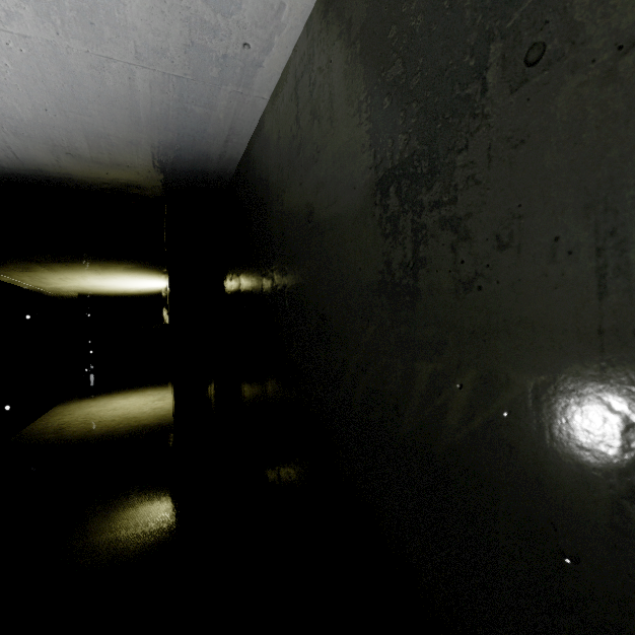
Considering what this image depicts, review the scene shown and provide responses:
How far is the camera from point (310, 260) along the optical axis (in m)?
1.59

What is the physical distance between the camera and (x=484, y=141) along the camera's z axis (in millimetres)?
738

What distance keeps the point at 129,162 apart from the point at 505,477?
3.31 m

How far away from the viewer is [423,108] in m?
0.90

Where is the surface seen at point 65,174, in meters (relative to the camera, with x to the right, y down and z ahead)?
(-2.25, -1.28, 2.89)

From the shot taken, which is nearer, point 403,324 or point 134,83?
point 403,324

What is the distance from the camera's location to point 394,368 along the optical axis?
3.47 ft

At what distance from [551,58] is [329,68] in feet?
3.29

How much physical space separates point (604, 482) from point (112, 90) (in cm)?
273

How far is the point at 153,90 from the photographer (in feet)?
6.36

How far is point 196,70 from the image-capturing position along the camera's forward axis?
5.92 feet

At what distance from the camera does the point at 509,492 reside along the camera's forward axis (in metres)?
0.72

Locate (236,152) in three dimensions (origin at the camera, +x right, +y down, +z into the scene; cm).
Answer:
(-67, -137, 268)

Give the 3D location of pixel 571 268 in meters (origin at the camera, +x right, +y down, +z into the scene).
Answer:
(0.47, -0.09, 0.59)

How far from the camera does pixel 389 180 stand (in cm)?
104

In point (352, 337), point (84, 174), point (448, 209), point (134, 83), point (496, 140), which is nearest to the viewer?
point (496, 140)

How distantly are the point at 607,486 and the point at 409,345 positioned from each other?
523 millimetres

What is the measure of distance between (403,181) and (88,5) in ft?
5.39

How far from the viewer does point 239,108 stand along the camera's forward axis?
2133mm

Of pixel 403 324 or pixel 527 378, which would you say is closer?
pixel 527 378

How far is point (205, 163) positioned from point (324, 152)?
6.05ft

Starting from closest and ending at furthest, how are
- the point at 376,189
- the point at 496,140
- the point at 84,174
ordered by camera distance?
the point at 496,140
the point at 376,189
the point at 84,174

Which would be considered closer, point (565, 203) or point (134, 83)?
point (565, 203)
